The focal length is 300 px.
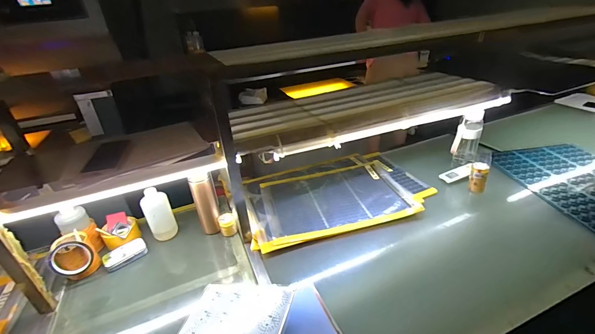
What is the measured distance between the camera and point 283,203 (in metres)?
1.070

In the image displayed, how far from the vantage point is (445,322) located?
0.698m

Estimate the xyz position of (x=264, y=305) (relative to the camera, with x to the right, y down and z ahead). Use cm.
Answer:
(-8.0, 34.0, 73.5)

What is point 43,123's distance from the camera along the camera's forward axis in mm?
1720

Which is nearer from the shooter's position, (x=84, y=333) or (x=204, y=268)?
(x=84, y=333)

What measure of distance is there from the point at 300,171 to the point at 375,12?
1.579m

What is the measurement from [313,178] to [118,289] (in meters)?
0.747

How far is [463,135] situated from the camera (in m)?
1.198

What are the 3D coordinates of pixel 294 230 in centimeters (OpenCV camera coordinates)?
(-0.9, 19.9, 93.6)

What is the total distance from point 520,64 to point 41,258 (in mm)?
2126

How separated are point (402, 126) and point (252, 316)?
696mm

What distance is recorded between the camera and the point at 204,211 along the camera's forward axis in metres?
0.929

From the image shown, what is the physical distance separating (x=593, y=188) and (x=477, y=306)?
2.422 feet

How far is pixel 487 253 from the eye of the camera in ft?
3.151

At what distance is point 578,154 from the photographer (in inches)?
50.65

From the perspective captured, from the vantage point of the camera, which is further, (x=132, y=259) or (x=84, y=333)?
(x=132, y=259)

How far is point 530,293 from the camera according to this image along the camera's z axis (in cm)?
72.3

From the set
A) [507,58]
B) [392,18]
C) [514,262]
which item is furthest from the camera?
[392,18]

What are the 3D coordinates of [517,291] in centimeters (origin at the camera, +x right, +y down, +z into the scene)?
(54.4, 30.9, 74.2)

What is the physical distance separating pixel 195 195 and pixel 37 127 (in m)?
1.435

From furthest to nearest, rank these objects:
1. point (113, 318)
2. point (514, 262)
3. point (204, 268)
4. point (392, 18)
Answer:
point (392, 18), point (204, 268), point (514, 262), point (113, 318)

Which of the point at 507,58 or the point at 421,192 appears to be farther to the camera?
the point at 507,58

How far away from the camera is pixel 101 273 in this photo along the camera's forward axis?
34.72 inches
